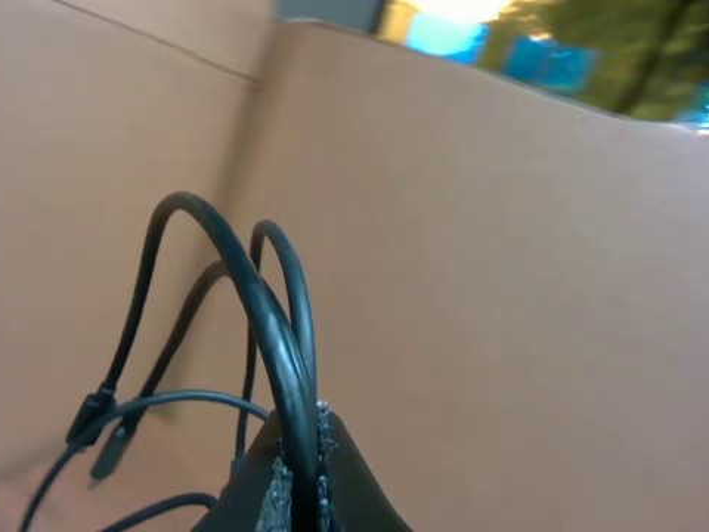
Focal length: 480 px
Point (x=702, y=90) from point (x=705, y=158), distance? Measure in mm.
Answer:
about 3032mm
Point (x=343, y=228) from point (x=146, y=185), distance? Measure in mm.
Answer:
about 296mm
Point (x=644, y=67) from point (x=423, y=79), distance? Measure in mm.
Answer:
about 3036mm
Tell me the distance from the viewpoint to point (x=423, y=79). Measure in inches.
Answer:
about 25.5in
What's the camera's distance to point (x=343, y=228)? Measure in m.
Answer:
about 0.721m
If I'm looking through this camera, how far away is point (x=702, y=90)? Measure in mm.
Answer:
about 2910mm
